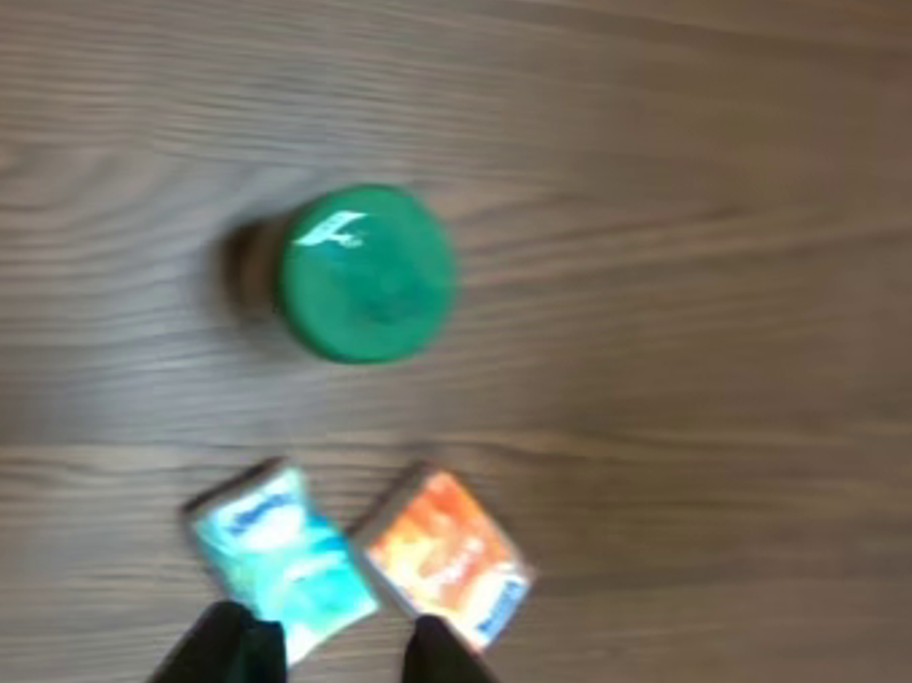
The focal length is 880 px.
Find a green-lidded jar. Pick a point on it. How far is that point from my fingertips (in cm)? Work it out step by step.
Where the fingertips would meet: pixel (320, 649), depth ~ 9.5 cm
Green-lidded jar: pixel (360, 268), depth ~ 31.4 cm
Ahead = object depth - fingertip depth = 31.4 - 9.5 = 21.9 cm
Right of the fingertips ~ 1.2 cm
Down from the fingertips ~ -5.9 cm
Distance = sqrt(ahead**2 + right**2 + down**2) = sqrt(21.9**2 + 1.2**2 + (-5.9)**2) = 22.7 cm
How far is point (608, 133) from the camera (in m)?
0.446
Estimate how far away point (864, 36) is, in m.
0.499
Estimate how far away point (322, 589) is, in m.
0.367
